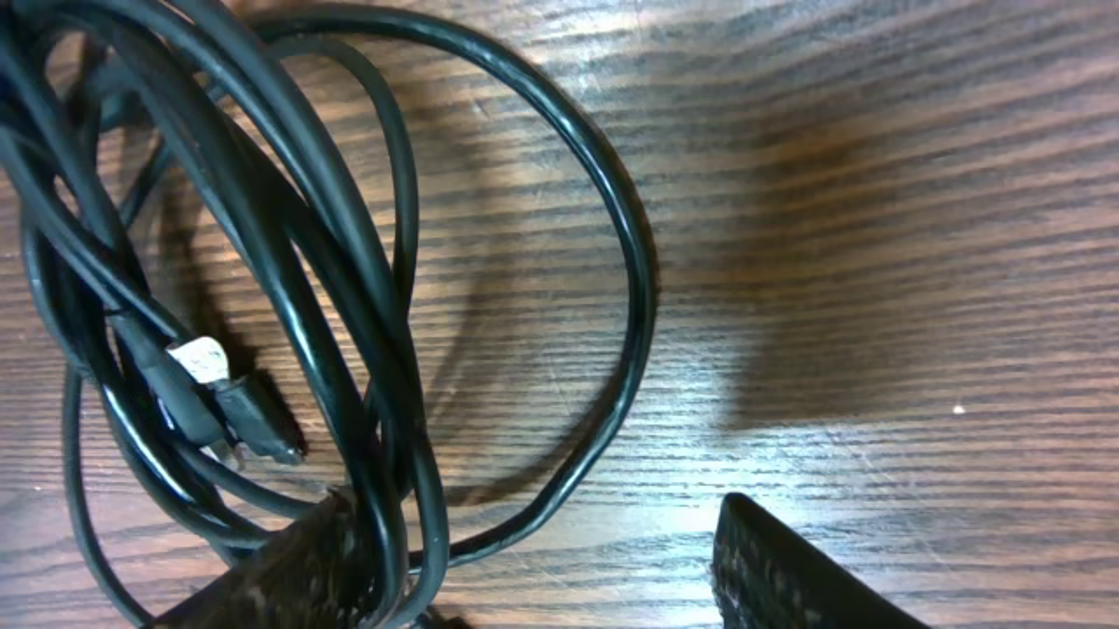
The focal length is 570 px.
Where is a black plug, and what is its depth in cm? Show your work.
Position in the image: (263, 425)
Opposite edges: (238, 436), (285, 407)
Apparent size = sqrt((285 - 238)^2 + (436 - 407)^2) = 55 px
True size: about 1.3 cm
Distance from the camera = focal length * true size / apparent size = 570 * 1.3 / 55 = 13.5 cm
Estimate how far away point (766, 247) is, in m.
0.096
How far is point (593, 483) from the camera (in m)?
0.124
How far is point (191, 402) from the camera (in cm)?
12.6
